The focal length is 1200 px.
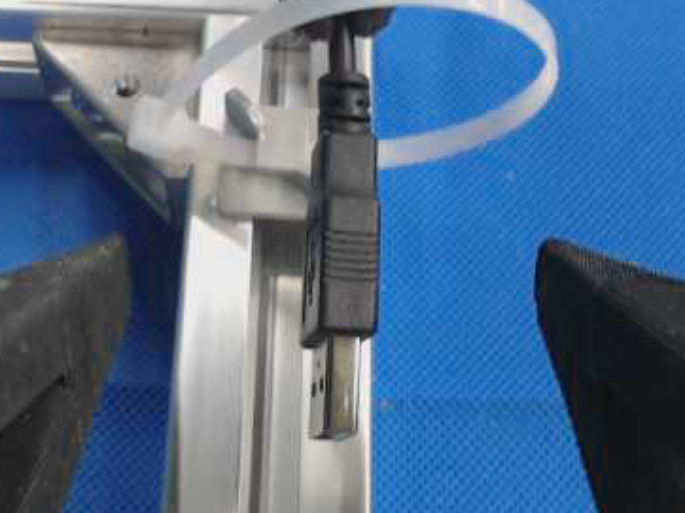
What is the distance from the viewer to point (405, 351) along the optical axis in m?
0.21

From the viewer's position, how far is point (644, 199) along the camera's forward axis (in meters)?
0.23

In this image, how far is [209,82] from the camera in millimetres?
191

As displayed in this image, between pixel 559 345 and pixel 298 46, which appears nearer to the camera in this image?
pixel 559 345

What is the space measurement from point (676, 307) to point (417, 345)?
95 mm

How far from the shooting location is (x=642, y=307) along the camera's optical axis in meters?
0.12

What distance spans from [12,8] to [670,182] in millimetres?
125

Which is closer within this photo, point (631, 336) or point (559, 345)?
point (631, 336)

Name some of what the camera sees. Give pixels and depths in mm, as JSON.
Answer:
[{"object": "USB plug", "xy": [341, 260], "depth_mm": 149}]

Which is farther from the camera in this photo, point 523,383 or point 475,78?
point 475,78

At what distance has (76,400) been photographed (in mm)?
137

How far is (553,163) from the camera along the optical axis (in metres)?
0.23

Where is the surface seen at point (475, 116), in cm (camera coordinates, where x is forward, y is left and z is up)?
(23.4, -2.6, 2.7)

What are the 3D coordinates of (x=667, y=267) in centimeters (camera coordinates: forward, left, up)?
(22.2, -5.9, -0.2)

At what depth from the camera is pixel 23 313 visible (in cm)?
11.5

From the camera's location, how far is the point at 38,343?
119 mm

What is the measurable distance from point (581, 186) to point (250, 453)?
0.09 m

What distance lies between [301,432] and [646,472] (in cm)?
6.0
